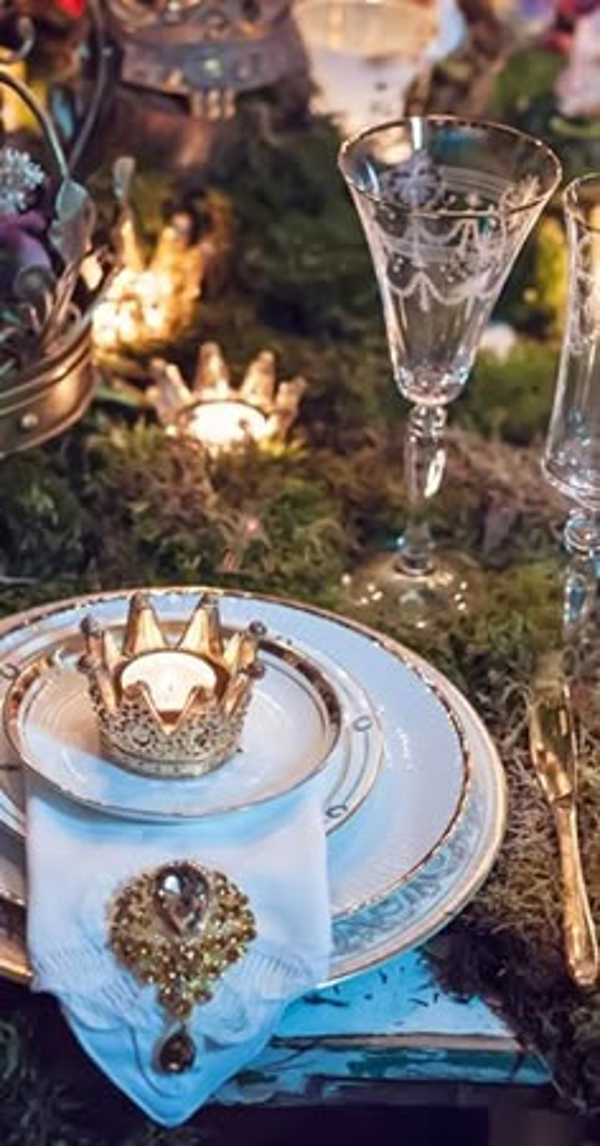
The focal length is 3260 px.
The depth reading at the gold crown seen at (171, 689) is 1.3 m.
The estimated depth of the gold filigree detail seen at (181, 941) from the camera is 1.2 m.
